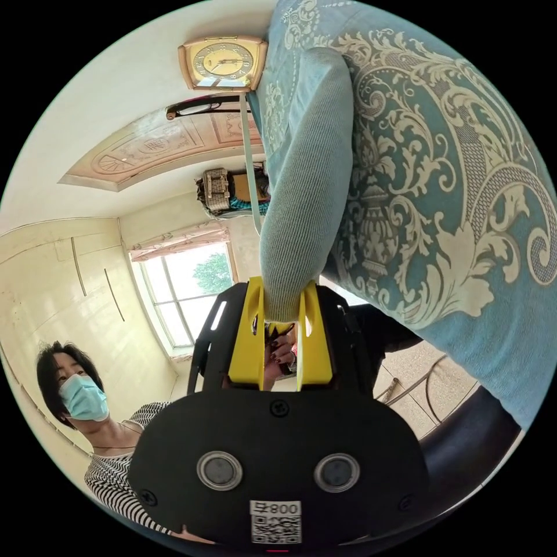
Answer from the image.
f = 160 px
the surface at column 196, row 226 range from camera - 2.77 m.
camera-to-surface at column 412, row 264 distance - 0.14 m.
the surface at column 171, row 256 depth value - 3.10 m.
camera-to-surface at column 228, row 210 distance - 2.32 m.
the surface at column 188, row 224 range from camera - 2.76 m.
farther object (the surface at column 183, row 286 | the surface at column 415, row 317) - The surface at column 183, row 286.
